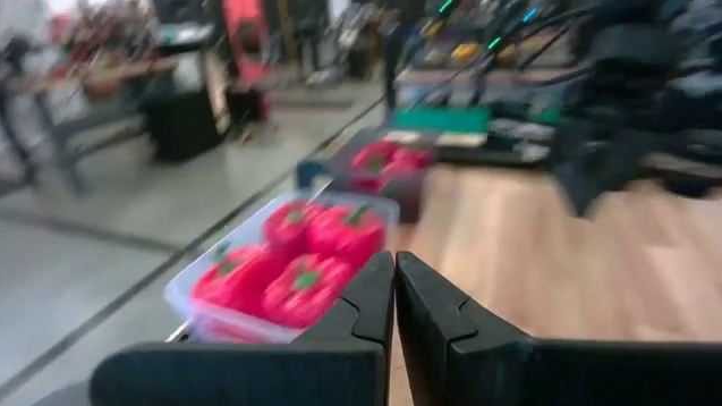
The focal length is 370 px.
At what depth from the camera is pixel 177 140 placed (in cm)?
332.1

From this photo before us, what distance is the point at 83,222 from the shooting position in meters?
2.485

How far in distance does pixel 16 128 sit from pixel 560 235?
13.512 feet

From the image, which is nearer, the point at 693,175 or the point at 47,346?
the point at 693,175

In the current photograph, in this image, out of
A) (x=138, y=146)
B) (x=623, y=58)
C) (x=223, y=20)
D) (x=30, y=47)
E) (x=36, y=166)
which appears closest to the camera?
(x=623, y=58)

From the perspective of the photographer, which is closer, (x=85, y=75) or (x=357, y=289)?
(x=357, y=289)

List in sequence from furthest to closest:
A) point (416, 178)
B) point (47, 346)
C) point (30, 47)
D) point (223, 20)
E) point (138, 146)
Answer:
point (223, 20)
point (138, 146)
point (30, 47)
point (47, 346)
point (416, 178)

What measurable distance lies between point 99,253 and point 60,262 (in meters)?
0.189

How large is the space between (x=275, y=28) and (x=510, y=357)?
5484mm

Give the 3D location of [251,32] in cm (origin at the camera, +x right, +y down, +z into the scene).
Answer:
(-138.1, -214.1, 460.8)

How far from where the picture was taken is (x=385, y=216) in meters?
0.380

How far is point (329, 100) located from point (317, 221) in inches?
195.61

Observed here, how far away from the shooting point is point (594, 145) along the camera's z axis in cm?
28.3

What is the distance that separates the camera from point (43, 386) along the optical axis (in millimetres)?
1316

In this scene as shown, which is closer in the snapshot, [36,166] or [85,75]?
[85,75]

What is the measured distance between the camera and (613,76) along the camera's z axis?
28.2 cm

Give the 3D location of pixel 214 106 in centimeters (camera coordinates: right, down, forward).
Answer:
(-147.1, -97.4, 369.4)

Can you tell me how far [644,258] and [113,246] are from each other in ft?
8.277

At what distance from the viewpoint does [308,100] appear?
513.8cm

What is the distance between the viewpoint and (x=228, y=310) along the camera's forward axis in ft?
0.844

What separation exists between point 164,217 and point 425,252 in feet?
8.122

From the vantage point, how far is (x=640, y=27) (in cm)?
26.8

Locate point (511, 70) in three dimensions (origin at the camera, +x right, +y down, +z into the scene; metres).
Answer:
(0.663, -0.581, 1.610)
